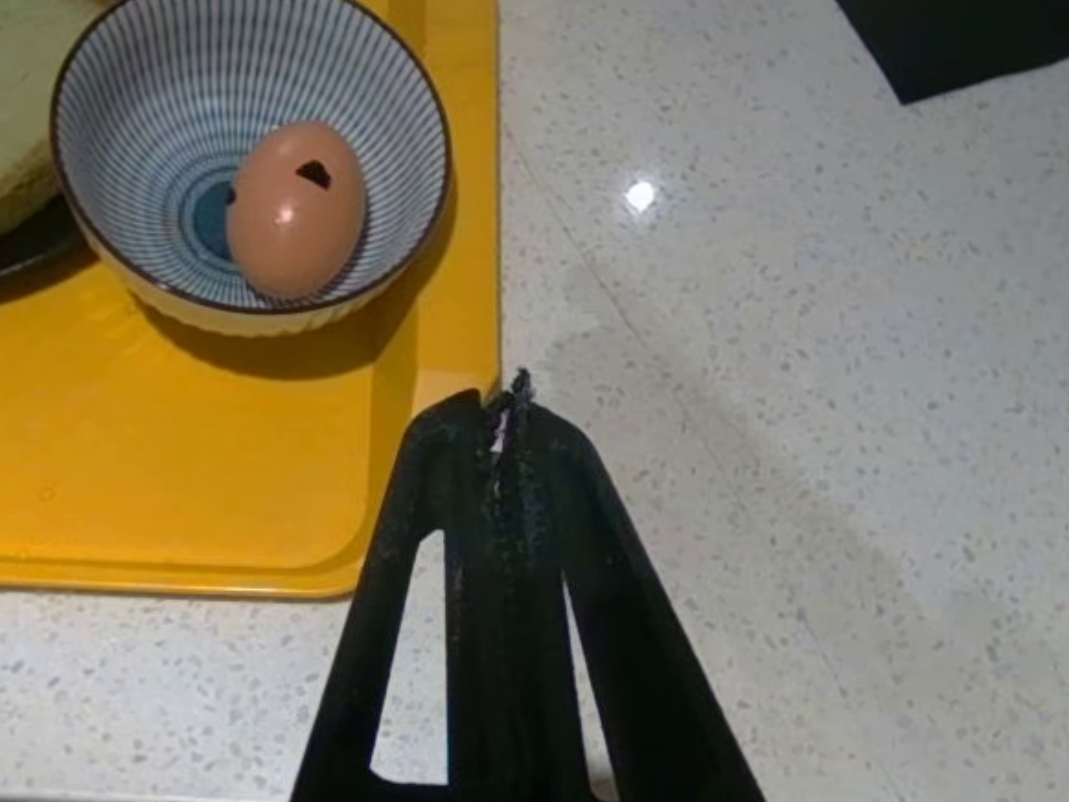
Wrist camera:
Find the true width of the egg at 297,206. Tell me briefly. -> A gripper closing on the egg at 297,206 needs an opening of about 40 mm.
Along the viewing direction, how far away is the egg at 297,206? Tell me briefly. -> In camera coordinates, the egg at 297,206 has a depth of 339 mm.
